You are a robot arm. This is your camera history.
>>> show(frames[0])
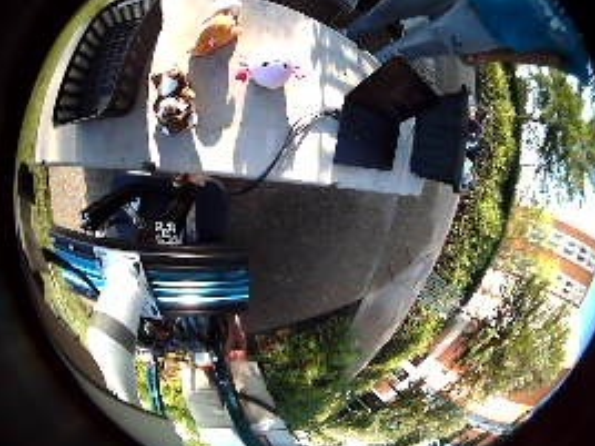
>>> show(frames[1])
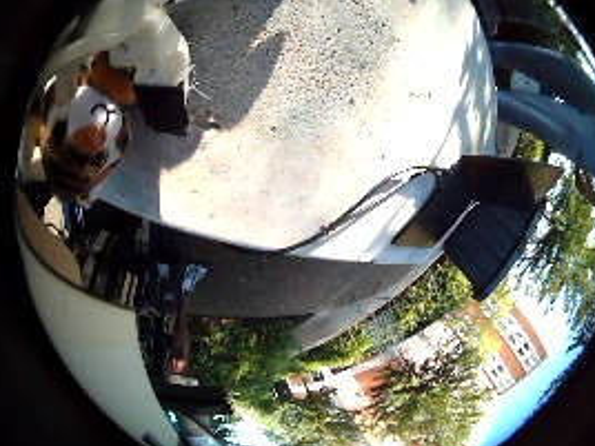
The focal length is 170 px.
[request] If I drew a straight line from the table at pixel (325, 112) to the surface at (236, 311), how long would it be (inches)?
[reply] 67.9 inches
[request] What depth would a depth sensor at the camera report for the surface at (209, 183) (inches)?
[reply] 5.7 inches
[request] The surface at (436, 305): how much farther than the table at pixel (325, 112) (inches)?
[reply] 111.9 inches
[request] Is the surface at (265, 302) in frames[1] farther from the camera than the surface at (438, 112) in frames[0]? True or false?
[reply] True
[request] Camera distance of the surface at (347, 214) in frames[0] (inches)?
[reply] 53.6 inches
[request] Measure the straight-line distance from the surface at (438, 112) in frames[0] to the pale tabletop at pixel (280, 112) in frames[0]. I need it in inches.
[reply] 29.3 inches
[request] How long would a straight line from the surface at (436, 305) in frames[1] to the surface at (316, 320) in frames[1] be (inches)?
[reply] 117.8 inches
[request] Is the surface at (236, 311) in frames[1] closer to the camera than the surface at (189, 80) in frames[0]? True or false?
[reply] False
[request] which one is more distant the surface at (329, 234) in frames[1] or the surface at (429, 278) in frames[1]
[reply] The surface at (429, 278) in frames[1]
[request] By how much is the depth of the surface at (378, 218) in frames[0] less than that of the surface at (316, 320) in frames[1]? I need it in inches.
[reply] 32.2 inches
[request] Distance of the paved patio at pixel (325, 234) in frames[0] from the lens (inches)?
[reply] 53.1 inches
